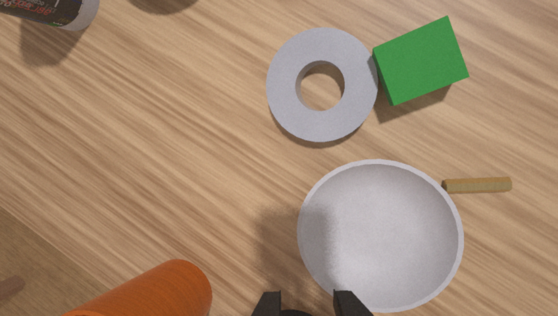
point (233, 32) z distance from camera ... 24.3 cm.
Euclidean distance the bowl at (381, 234) to the block at (420, 62) ... 11.7 cm.
farther of the bowl at (381, 234) and the block at (420, 62) ... The bowl.
point (6, 149) distance from viewpoint ... 31.3 cm.
point (318, 69) camera depth ... 23.2 cm.
depth reading for point (47, 41) ... 28.4 cm.
